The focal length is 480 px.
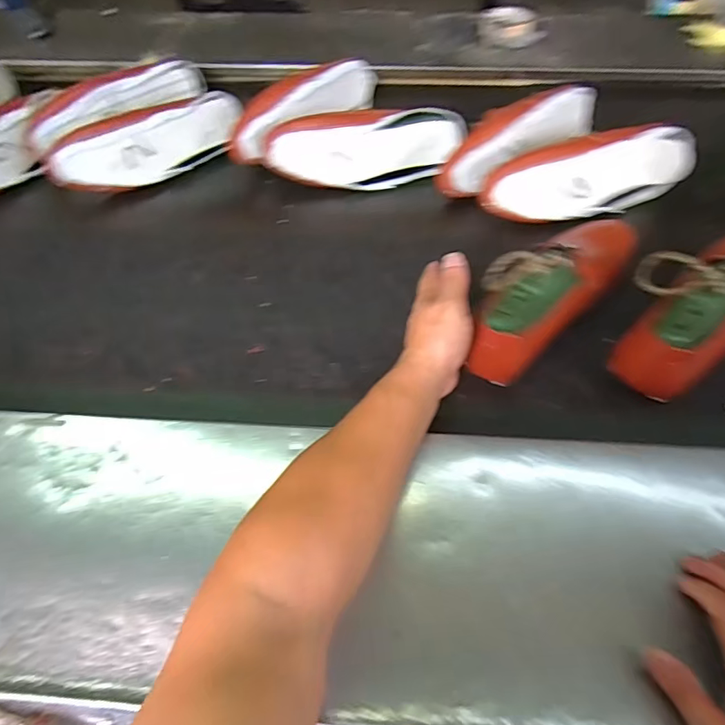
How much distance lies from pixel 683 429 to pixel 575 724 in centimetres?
30.8

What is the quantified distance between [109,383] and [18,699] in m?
0.291

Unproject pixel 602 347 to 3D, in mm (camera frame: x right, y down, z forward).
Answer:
(261, -16, 526)

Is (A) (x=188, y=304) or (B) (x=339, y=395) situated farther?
(A) (x=188, y=304)

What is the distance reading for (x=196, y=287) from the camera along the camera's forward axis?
1.971 feet

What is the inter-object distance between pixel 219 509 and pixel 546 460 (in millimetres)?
287

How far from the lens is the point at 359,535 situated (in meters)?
0.317

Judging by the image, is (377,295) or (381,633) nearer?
(381,633)

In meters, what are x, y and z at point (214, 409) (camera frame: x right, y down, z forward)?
(-0.150, 0.048, 0.491)

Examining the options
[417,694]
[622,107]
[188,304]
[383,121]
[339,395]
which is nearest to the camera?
[417,694]

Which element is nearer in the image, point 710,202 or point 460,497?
point 460,497

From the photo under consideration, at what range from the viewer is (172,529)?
40.7 cm

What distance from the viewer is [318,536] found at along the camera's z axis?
0.296 metres

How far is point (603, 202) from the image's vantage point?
25.73 inches

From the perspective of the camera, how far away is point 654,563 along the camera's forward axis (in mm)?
386

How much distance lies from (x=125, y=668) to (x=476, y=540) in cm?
28.4

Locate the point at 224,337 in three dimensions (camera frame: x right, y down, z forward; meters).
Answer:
(-0.160, -0.029, 0.562)

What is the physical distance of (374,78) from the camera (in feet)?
2.645

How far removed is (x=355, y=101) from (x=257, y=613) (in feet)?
2.586

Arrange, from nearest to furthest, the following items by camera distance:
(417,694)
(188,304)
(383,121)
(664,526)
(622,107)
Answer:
(417,694), (664,526), (188,304), (383,121), (622,107)

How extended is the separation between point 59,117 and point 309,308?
509 millimetres

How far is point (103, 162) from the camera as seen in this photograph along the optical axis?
681 millimetres

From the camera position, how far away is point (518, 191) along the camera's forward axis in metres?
0.621
